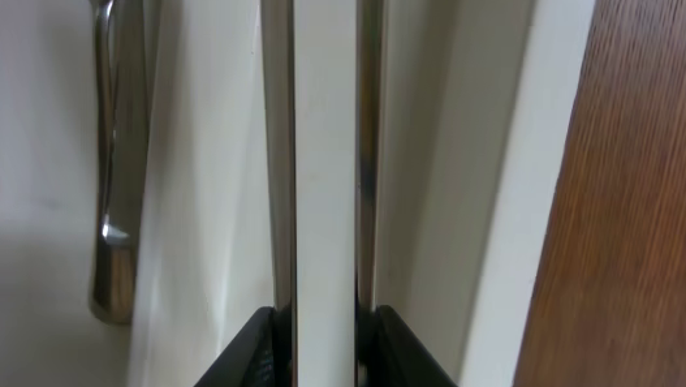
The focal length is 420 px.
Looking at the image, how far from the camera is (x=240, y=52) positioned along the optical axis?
0.515 feet

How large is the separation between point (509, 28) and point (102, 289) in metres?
0.179

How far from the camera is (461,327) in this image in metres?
0.125

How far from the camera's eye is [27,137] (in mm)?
163

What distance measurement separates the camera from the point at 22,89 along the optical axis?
15.9 centimetres

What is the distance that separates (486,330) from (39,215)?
0.568 feet

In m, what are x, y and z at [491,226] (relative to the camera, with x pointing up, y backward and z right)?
(-0.009, -0.117, 0.041)

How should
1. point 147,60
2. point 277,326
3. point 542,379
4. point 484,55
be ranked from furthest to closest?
point 542,379, point 147,60, point 484,55, point 277,326

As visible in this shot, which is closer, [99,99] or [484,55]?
[484,55]

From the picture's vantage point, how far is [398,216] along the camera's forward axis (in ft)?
0.554

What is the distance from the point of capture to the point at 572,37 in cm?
10.8

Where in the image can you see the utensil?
(327, 98)

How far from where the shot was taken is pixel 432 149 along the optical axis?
0.530 ft

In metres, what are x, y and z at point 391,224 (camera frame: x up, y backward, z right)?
(-0.012, -0.169, 0.019)

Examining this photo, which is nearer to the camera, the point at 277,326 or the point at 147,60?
the point at 277,326

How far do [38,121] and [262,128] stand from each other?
0.090 meters

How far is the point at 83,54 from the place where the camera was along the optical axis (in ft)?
0.516

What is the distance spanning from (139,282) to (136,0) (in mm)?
109
